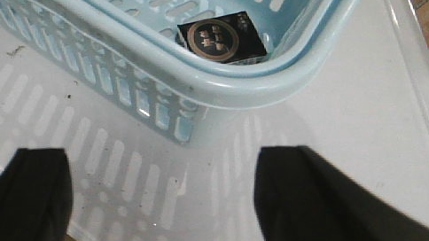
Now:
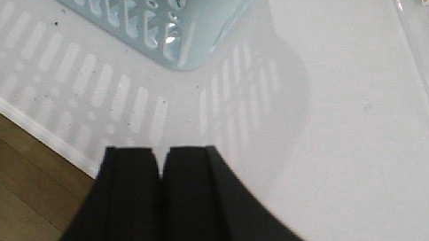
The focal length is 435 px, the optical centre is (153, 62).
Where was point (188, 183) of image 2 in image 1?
on the gripper
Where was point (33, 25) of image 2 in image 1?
[46, 98]
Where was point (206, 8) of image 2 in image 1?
[217, 113]
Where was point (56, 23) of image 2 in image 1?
[68, 96]
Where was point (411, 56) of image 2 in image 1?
[425, 127]
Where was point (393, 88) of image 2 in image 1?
[406, 163]
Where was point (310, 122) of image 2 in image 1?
hidden
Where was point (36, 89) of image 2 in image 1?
hidden
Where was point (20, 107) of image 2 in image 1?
hidden
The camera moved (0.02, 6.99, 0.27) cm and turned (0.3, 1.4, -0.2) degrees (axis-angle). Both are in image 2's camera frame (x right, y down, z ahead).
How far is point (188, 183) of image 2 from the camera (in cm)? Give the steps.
Same point in image 1: it moves with the camera, so can't triangulate
Depth ≈ 9.6 cm
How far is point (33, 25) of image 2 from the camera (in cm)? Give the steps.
Same point in image 1: (46, 98)
Lens distortion: small
Corrected for the turn = (46, 98) rotated by (-0.3, -1.4, 0.2) degrees = (34, 100)
Shift in y = 100 - 25 = 75 px
Pixels from centre = 100 - 62 = 38 px
Depth = (focal length · move down - pixels from centre · move ahead) / shift = (435 · 6.99 - 38 · 0.27) / 75 = (3040.65 - 10.26) / 75 = 3030.39 / 75 = 40.4 cm
